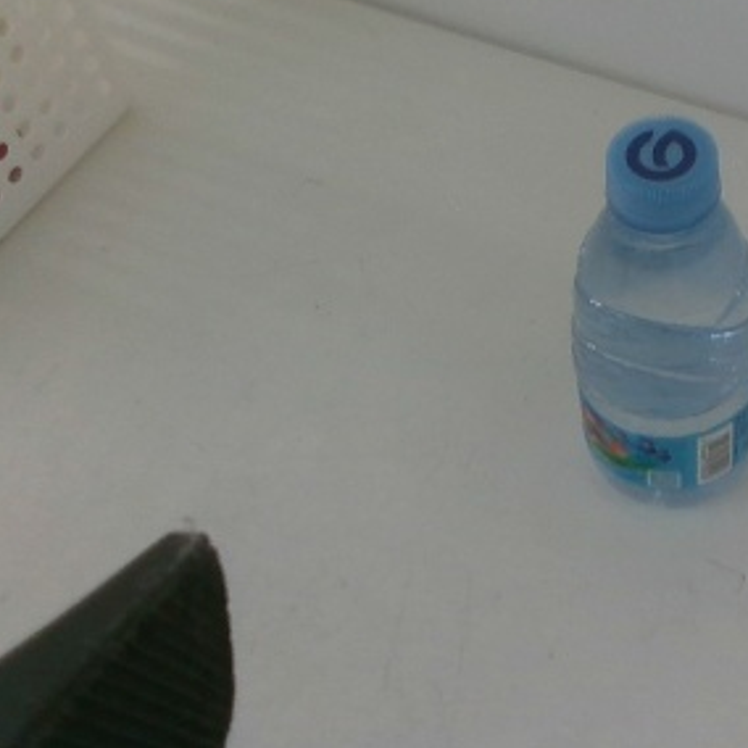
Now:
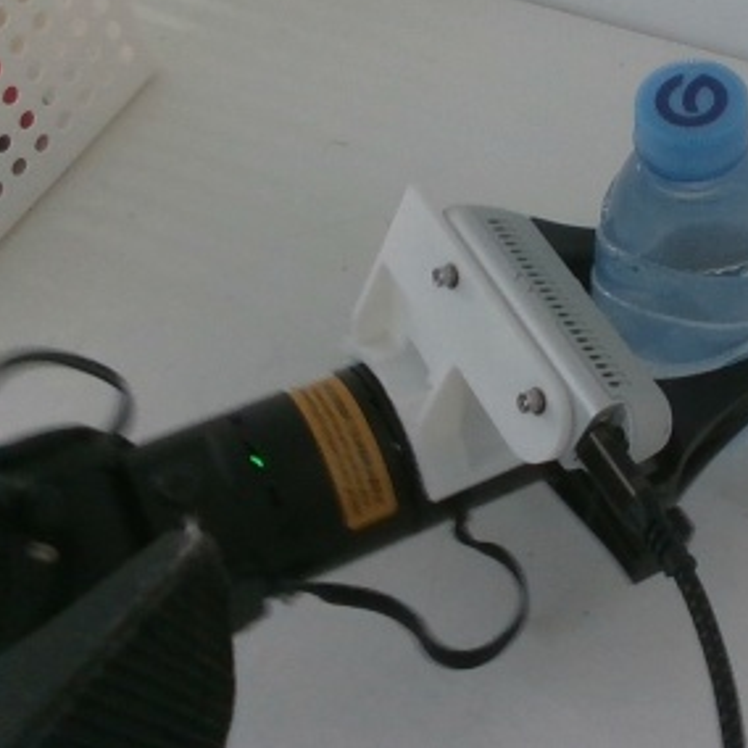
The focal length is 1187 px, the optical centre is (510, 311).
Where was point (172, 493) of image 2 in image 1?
moved
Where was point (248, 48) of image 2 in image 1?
[225, 85]
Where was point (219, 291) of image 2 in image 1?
[190, 326]
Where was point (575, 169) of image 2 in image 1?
[551, 217]
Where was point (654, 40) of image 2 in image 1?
[629, 90]
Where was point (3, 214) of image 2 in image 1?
out of view
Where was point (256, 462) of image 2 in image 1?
moved
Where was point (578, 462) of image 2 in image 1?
moved
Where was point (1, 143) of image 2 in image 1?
out of view
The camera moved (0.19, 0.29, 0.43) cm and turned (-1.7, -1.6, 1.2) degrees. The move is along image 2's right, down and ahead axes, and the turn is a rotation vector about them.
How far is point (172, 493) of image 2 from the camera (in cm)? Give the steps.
Match in image 1: it moved, so can't triangulate
Depth by eye ~ 30.7 cm
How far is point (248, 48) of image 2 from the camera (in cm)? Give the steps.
Match in image 1: (225, 85)
Lens distortion: small
Without the rotation = (225, 85) rotated by (1.7, 1.6, -1.2) degrees = (253, 56)
Shift in y = 56 - 48 = 8 px, too small to triangulate
Depth by eye ~ 60.5 cm
